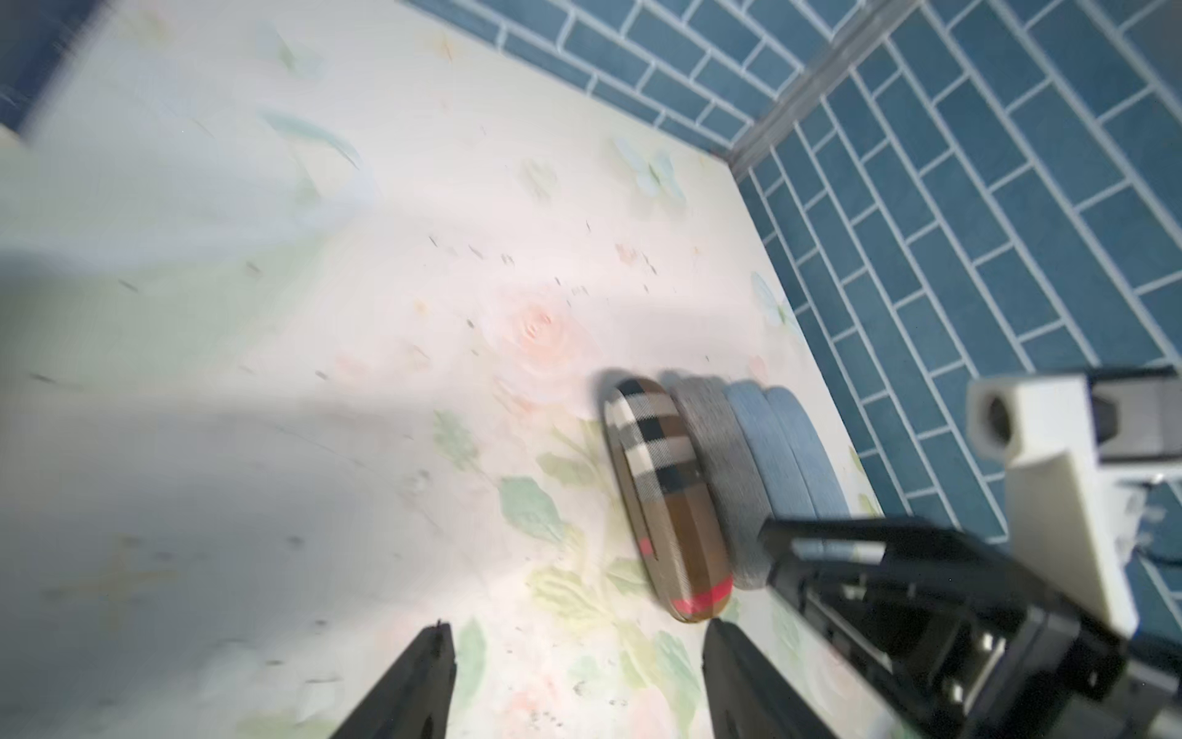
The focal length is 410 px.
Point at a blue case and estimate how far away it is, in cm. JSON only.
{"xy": [779, 448], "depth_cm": 36.2}
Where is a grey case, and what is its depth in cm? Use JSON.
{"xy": [716, 460], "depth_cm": 31.0}
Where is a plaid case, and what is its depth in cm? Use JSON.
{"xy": [664, 492], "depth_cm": 26.7}
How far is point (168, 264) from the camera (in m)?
0.195
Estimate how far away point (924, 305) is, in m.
0.520
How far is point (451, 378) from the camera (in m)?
0.255
